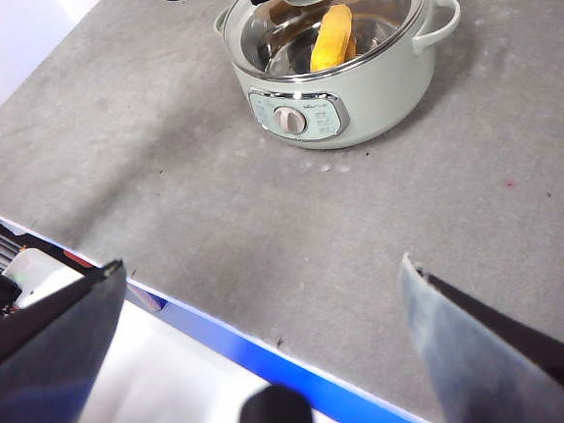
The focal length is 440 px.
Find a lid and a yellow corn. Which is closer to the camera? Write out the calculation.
Lid: at (270, 37), depth ~ 58.4 cm
Yellow corn: at (332, 44), depth ~ 50.0 cm
Depths: 50.0 < 58.4
Closer to the camera: yellow corn
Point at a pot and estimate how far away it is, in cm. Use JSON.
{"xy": [344, 104], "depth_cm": 47.6}
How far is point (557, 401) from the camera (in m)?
0.075
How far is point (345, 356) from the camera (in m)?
0.424
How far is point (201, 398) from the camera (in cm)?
46.2
